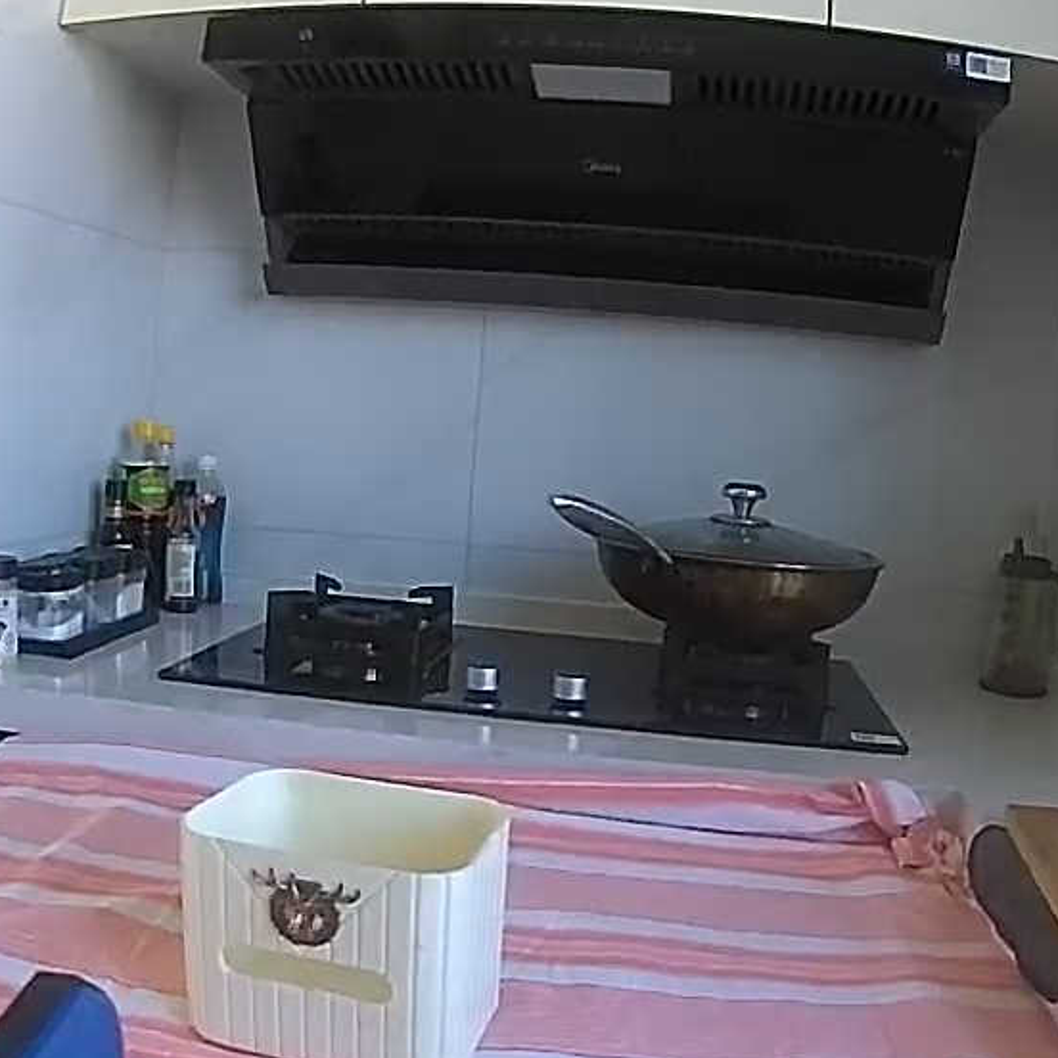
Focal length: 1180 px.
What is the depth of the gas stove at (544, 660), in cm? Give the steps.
Physical size ≈ 70.7 cm
Endpoints: (250, 628), (874, 698)
Size in the image = √((874 − 250)² + (698 − 628)²) = 628 px
Depth = focal length × physical size / size in the image = 1180 × 70.7 / 628 = 132.8 cm
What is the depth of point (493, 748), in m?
1.028
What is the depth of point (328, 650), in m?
1.269
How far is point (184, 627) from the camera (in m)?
1.402
